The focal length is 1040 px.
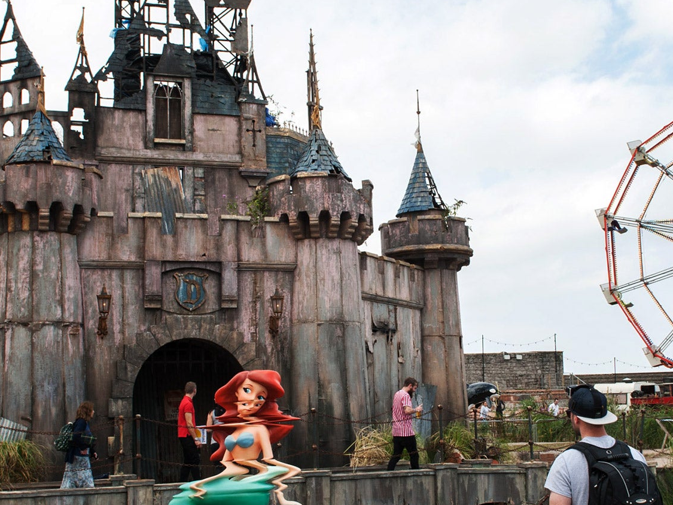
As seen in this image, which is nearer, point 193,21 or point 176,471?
point 176,471

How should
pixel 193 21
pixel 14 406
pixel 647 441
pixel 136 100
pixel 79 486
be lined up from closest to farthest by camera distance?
pixel 79 486, pixel 14 406, pixel 647 441, pixel 136 100, pixel 193 21

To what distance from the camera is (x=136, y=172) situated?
25.7 m

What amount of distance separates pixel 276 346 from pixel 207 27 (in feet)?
51.2

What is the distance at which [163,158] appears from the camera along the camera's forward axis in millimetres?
25914

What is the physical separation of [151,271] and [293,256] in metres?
2.89

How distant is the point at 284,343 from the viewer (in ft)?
68.1

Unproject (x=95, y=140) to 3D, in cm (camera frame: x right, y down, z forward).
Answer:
(-599, -278, 2577)

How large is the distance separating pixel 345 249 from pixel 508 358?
31.4 m

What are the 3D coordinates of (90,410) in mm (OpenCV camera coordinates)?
(-3585, 2293, 15063)

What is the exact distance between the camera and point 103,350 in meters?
19.8

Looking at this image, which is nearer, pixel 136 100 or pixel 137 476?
pixel 137 476

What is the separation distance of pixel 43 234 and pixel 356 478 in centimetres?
780

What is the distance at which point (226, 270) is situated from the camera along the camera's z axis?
20.6 m

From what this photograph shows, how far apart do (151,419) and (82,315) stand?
349 cm

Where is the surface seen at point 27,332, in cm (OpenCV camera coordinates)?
(-569, 148, 1906)

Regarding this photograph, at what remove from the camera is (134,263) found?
20314 mm

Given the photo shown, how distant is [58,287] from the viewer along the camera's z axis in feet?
63.8

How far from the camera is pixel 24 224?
64.0ft

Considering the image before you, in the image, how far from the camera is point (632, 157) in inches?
1411

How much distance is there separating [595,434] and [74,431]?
36.1 feet

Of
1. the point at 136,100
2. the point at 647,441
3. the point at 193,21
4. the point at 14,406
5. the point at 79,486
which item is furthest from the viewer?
the point at 193,21
